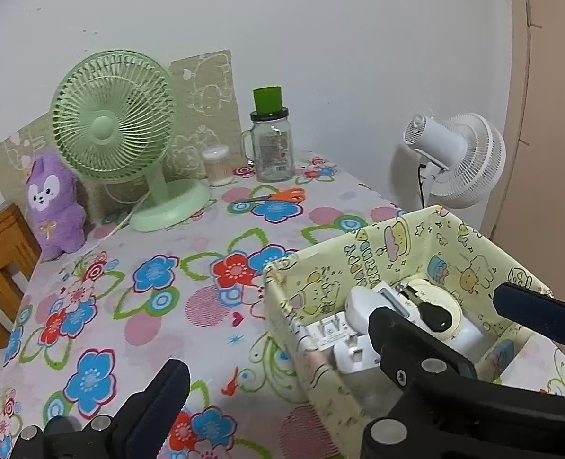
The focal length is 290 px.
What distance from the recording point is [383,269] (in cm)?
26.6

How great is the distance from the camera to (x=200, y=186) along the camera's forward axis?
0.560 meters

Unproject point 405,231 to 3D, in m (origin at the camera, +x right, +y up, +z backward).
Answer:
(0.116, 0.001, -0.258)

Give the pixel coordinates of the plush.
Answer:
(51, 202)

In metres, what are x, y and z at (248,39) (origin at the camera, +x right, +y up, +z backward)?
(-0.078, 0.417, -0.531)

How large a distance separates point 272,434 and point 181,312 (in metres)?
0.180

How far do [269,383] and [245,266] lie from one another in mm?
168

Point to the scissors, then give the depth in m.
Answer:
[288,196], 0.516 m

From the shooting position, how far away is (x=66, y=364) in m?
0.263

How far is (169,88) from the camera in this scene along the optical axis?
1.162ft

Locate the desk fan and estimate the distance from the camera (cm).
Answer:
(113, 126), 33.9 cm

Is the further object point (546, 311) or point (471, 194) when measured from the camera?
point (471, 194)

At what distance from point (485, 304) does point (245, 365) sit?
0.786 feet

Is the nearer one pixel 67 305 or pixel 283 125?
pixel 67 305

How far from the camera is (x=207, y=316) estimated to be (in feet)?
1.008

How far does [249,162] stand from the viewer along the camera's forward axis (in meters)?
0.674

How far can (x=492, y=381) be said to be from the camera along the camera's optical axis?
121 mm

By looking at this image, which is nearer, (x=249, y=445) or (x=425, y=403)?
(x=425, y=403)

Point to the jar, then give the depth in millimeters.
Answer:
[270, 150], 535 millimeters

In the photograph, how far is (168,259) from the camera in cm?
40.8

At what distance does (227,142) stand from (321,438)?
597mm
